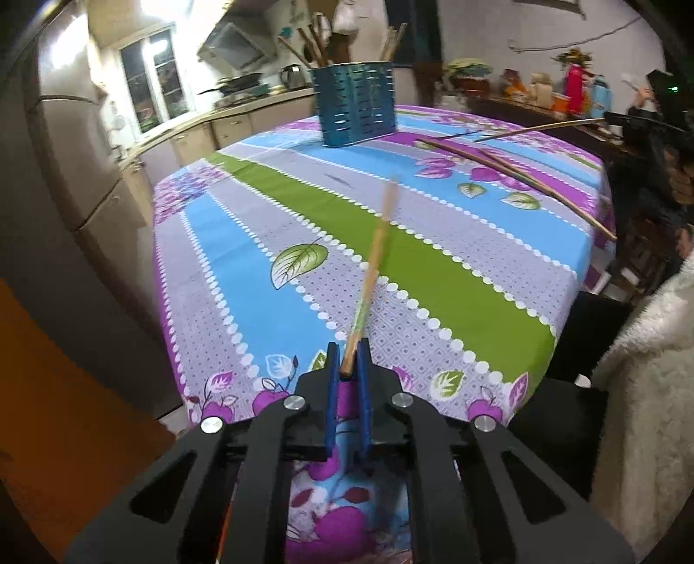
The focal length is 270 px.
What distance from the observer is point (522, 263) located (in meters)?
0.156

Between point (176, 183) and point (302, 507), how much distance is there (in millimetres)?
594

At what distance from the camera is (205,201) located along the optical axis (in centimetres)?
31.3

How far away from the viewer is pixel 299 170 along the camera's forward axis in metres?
0.326

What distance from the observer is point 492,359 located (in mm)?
115

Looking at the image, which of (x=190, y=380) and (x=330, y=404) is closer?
(x=330, y=404)

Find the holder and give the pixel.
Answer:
(355, 106)

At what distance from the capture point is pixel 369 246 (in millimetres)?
190

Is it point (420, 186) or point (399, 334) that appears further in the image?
point (420, 186)

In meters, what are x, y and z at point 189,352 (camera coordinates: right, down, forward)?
(-0.100, 0.041, 0.142)

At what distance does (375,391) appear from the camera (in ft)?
0.281

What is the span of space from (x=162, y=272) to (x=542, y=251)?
330 mm

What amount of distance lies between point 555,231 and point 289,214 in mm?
246

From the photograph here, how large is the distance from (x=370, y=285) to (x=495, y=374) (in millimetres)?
88

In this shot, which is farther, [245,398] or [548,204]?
[548,204]

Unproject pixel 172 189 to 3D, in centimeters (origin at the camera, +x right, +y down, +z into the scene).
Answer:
(-35.3, -19.6, 42.3)

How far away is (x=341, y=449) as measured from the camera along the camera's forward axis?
97mm

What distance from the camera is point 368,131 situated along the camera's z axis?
0.391 m
